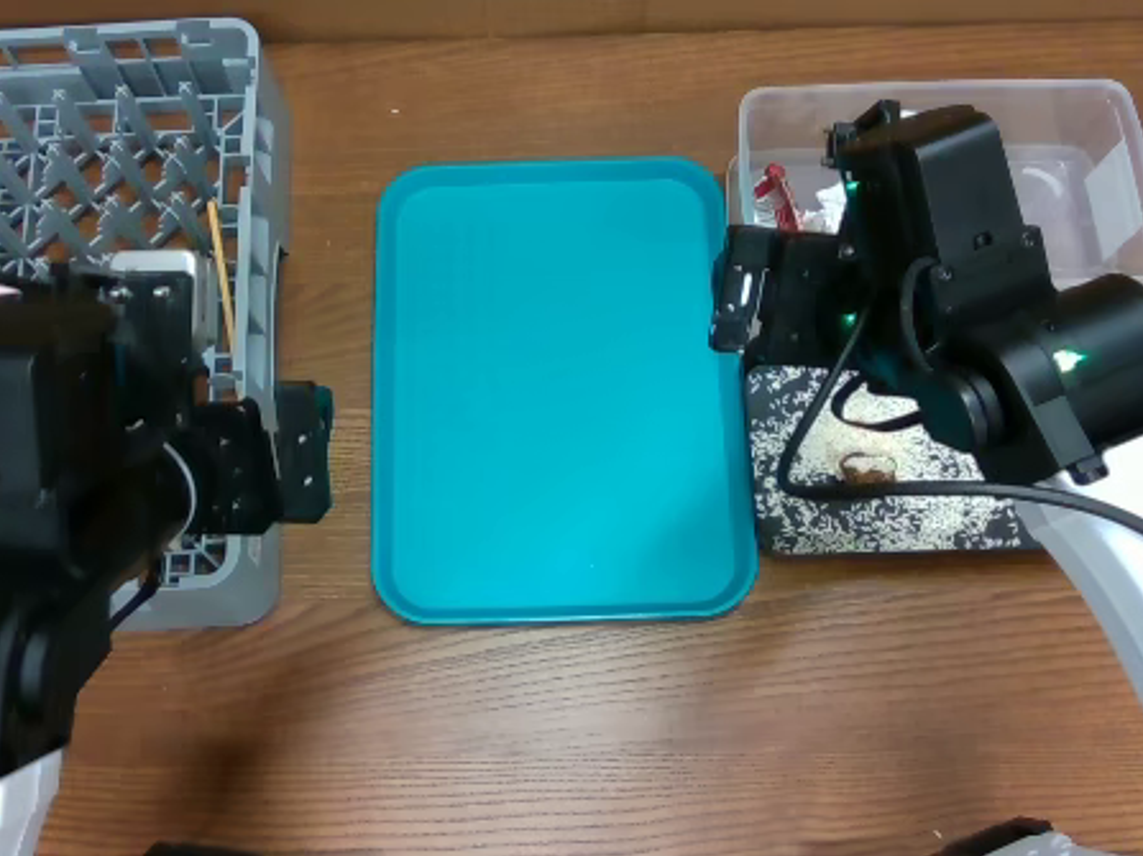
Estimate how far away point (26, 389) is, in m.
0.390
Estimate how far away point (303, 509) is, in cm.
55.0
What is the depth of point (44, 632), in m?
0.379
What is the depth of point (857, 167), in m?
0.487
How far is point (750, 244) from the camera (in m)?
0.604
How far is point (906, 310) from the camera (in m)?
0.510
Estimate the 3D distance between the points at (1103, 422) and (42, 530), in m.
0.379
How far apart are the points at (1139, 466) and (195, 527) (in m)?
0.392
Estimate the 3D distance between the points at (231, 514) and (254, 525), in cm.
1.2
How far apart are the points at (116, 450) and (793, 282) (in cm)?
33.9
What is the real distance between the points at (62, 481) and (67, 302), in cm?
6.9
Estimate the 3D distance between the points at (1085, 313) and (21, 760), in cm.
40.6
